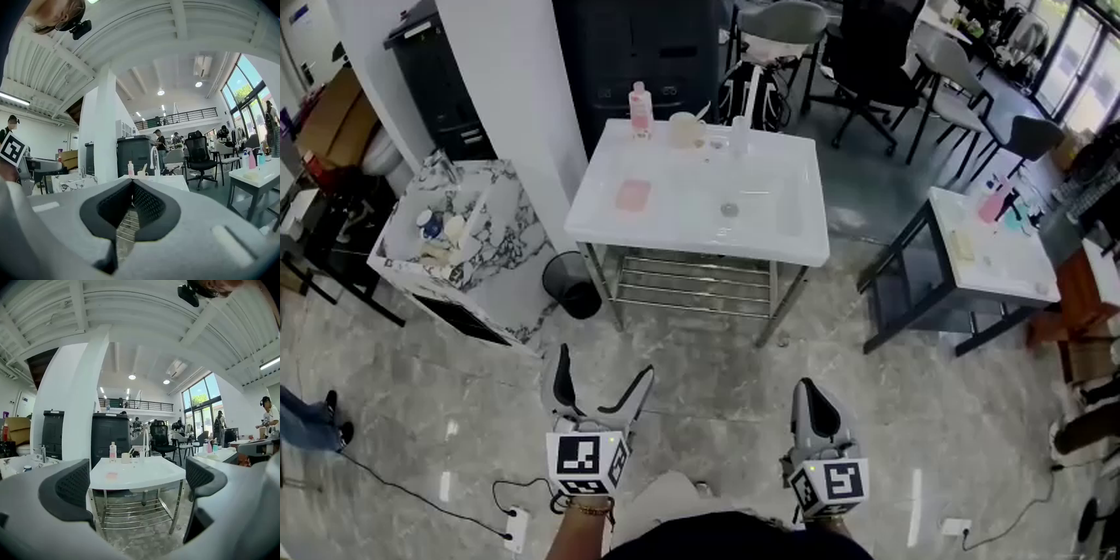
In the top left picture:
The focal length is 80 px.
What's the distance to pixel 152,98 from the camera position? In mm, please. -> 6135
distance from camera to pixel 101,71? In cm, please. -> 123.8
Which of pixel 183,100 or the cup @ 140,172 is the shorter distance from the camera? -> cup @ 140,172
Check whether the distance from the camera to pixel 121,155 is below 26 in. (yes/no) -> No
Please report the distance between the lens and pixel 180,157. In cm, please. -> 156.5
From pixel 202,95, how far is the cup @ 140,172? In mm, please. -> 7361
